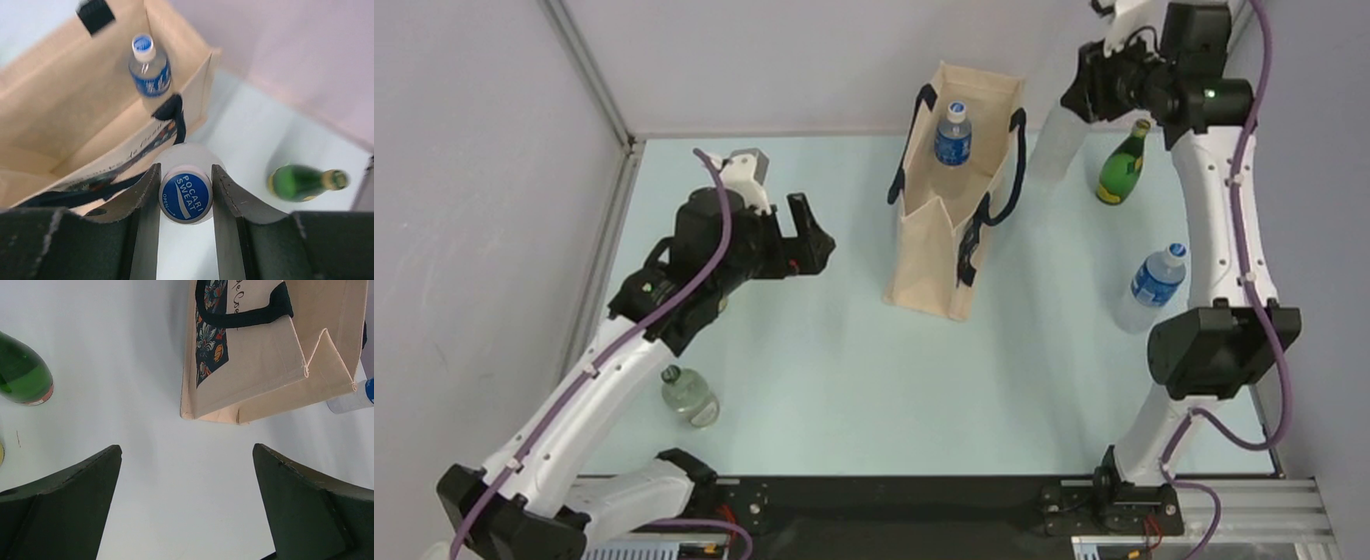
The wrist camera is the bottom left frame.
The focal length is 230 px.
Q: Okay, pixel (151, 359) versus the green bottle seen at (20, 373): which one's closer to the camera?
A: The green bottle seen at (20, 373)
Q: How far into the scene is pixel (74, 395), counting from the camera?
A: Approx. 36.6 cm
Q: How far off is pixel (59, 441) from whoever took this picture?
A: Approx. 34.8 cm
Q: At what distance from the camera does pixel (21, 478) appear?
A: Approx. 32.1 cm
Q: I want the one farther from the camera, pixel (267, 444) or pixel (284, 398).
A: Pixel (267, 444)
